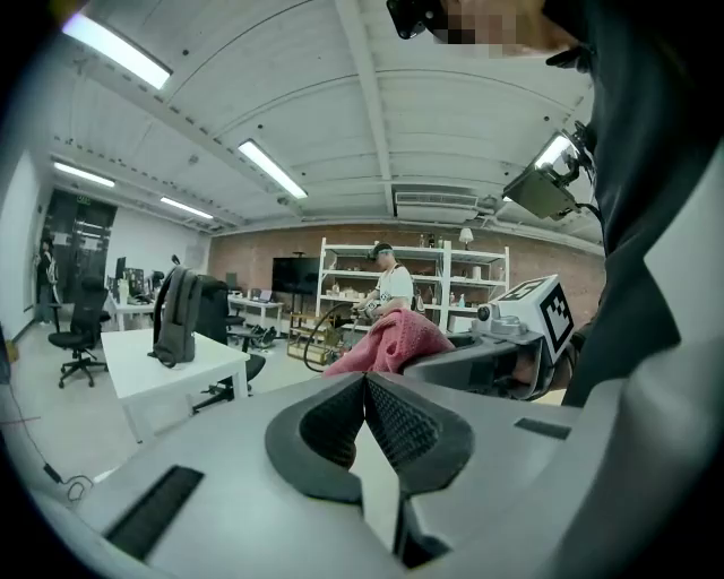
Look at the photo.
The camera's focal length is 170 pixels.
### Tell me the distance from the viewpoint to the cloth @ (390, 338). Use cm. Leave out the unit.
14.7

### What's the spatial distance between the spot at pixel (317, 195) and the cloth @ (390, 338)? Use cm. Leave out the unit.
353.8

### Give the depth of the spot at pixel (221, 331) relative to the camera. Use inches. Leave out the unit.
52.6

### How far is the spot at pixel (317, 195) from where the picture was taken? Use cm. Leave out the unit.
301.3

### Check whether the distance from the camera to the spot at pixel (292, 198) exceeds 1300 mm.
Yes.

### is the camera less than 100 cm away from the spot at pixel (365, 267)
No.

